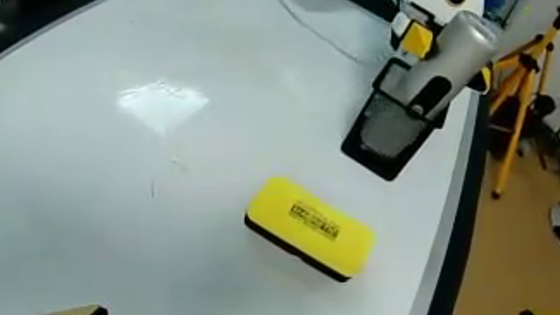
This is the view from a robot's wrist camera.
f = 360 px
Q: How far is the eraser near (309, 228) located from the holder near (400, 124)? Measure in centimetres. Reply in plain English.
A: The estimated distance from the holder near (400, 124) to the eraser near (309, 228) is 14.0 cm.
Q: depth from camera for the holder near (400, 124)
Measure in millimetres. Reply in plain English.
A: The holder near (400, 124) lies at roughly 356 mm from the camera.
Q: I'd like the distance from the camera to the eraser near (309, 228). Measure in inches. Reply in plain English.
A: Seen from the camera, the eraser near (309, 228) lies at a depth of 11.9 in.
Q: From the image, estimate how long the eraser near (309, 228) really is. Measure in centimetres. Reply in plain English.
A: At full length, the eraser near (309, 228) measures close to 10.9 cm.
